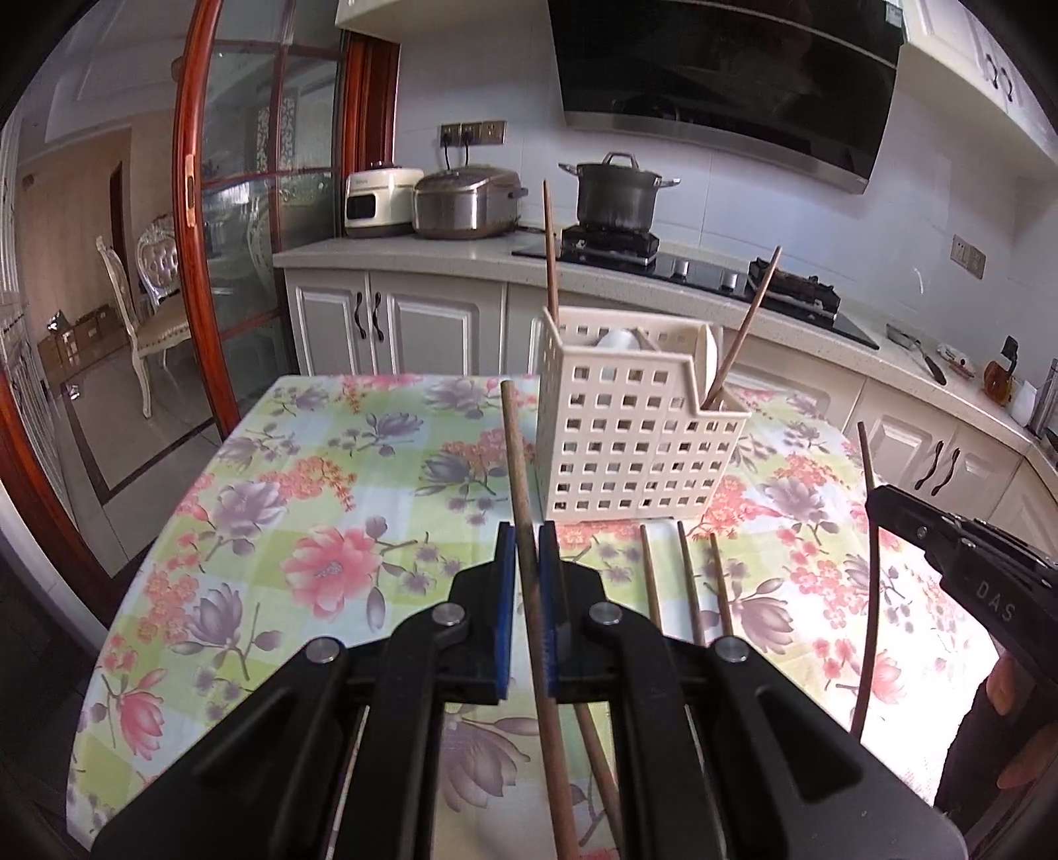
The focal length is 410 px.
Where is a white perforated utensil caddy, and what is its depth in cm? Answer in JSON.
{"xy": [629, 443], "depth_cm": 27.0}
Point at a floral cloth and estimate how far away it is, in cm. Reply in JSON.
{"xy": [336, 515], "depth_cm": 30.4}
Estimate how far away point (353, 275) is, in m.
0.920
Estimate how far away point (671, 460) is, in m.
0.282
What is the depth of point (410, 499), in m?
0.326
